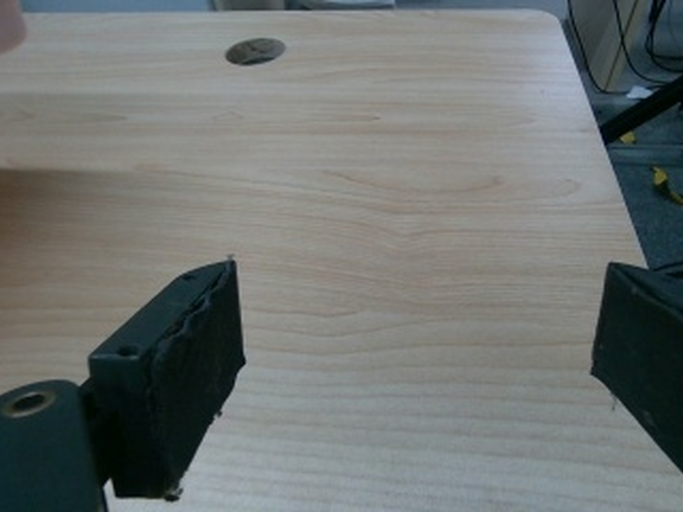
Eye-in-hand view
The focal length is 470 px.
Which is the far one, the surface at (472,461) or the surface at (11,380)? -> The surface at (11,380)
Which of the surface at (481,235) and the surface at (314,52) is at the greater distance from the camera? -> The surface at (314,52)
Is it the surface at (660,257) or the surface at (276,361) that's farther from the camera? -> The surface at (660,257)
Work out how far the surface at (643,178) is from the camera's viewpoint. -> 43.8 inches
